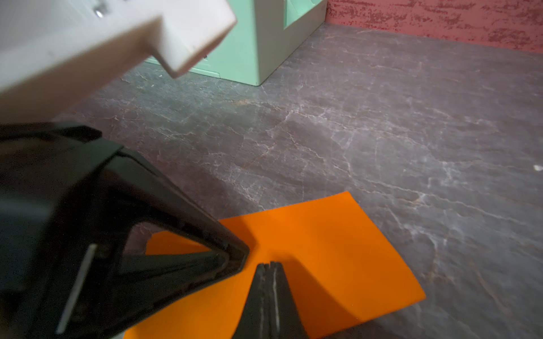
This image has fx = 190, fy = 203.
Q: What's the distance to the spot at (490, 322) from the camera position?
A: Roughly 9.5 centimeters from the viewpoint.
Q: Could you estimate how far the spot at (389, 324) is from the camera?
A: Estimated at 9.6 centimeters.
Q: Could you estimate how far the spot at (268, 291) is from the camera?
A: I'd estimate 7.6 centimeters.
